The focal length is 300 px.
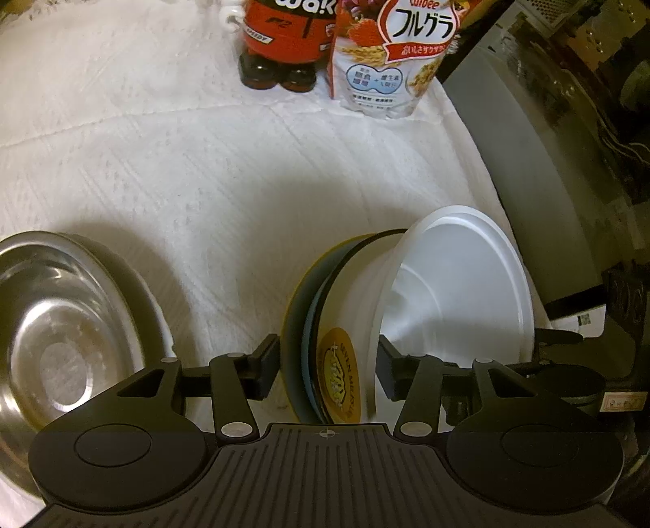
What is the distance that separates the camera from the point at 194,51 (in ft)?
0.84

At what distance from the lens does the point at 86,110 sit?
205 millimetres

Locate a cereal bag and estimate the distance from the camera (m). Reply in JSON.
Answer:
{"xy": [398, 61], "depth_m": 0.252}

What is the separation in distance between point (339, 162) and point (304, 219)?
77mm

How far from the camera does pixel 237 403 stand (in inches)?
2.77

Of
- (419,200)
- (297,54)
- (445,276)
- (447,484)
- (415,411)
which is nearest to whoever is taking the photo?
(447,484)

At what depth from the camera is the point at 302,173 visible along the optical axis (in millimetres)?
274

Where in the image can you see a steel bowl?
(61, 333)

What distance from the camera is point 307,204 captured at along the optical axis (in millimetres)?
265

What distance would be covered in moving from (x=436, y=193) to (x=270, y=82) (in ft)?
0.73

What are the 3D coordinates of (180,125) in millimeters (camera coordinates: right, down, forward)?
(-139, -134, 245)

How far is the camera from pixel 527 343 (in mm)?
158

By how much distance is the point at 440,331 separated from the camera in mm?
189

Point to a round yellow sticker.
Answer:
(339, 374)

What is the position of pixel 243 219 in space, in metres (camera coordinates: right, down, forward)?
(-0.067, -0.038, 0.240)

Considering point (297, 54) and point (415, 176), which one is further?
point (415, 176)

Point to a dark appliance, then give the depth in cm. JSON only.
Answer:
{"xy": [549, 171], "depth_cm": 25.3}

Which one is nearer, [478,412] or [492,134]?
[478,412]

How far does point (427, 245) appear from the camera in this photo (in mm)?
170

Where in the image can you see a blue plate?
(296, 332)

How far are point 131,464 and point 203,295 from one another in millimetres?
177

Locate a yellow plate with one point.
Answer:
[295, 309]

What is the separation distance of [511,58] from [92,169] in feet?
1.72
